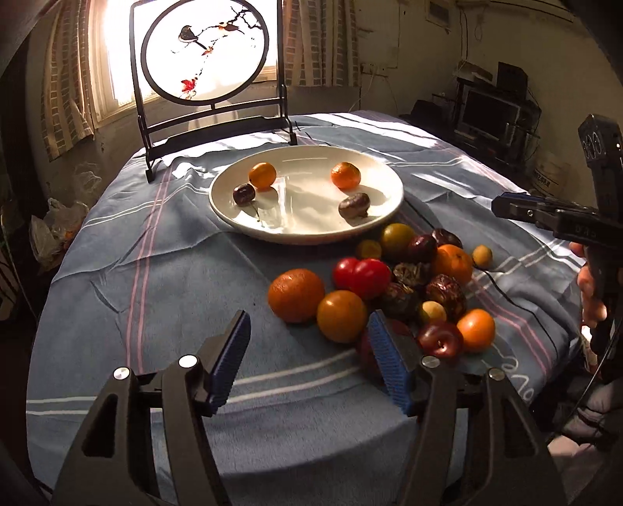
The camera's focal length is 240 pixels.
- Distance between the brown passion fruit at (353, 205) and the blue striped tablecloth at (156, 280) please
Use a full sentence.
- The direct distance between the brown passion fruit at (353, 205) and the blue striped tablecloth at (156, 280) works out to 9.0 inches.
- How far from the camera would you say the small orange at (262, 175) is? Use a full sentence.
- The small orange at (262, 175) is at a depth of 12.5 inches.
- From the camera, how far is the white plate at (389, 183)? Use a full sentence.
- The white plate at (389, 183) appears at a camera distance of 12.2 inches.
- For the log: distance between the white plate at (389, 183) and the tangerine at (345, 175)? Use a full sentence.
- The tangerine at (345, 175) lies at a distance from the white plate at (389, 183) of about 2.5 inches.
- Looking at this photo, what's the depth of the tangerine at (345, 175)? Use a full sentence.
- The depth of the tangerine at (345, 175) is 12.3 inches.
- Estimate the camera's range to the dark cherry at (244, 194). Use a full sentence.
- The camera sees the dark cherry at (244, 194) at a depth of 11.6 inches.
